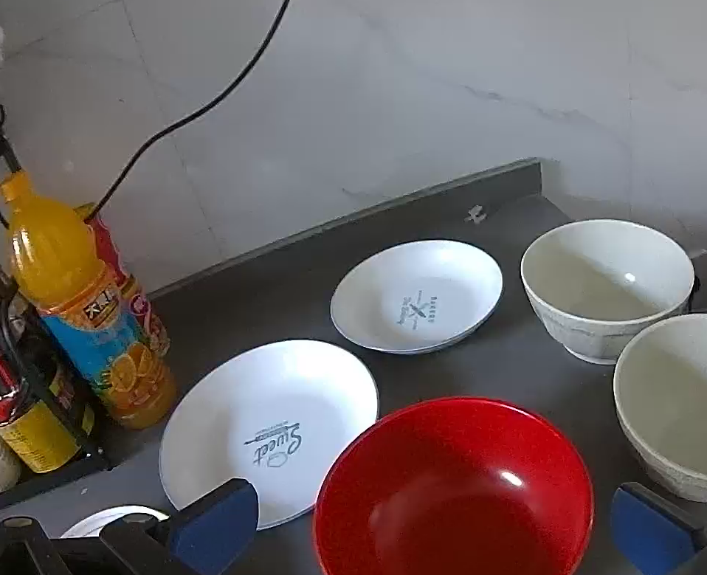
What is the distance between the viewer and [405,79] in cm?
59.2

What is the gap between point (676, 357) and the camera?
35.8 centimetres

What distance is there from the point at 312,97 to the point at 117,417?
0.396 metres

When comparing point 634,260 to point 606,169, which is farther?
point 606,169

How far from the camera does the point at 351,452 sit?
344 millimetres

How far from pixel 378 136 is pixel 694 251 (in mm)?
621

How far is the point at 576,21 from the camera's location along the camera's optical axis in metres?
0.584

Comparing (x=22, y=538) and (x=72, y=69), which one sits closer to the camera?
(x=22, y=538)

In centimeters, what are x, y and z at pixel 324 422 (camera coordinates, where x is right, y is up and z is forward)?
(-2.7, -11.6, 46.8)

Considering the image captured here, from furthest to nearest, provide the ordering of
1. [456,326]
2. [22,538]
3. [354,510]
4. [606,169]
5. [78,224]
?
[606,169]
[456,326]
[78,224]
[354,510]
[22,538]

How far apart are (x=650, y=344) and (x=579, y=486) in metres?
0.139

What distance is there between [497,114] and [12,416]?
2.072 feet

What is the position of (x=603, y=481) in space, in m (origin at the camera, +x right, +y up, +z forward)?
(0.180, -0.139, 0.350)

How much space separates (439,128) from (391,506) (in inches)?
17.65

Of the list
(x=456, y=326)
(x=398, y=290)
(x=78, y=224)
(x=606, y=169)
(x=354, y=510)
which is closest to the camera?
(x=354, y=510)

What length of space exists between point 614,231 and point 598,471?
23.4 centimetres

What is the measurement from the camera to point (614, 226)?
0.475m

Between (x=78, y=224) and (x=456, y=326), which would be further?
(x=456, y=326)

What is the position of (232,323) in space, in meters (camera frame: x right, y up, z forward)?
(-0.142, -0.040, 0.634)

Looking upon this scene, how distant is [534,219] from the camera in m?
0.645

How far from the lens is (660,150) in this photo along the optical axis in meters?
0.711

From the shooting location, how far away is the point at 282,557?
375mm

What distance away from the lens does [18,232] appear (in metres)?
0.414
